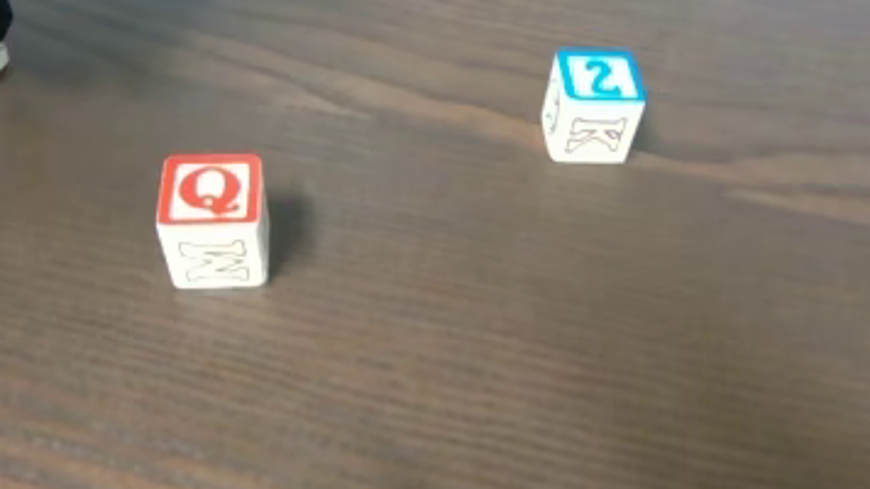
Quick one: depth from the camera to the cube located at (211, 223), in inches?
9.2 in.
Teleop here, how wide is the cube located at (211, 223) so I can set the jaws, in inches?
1.3 in.
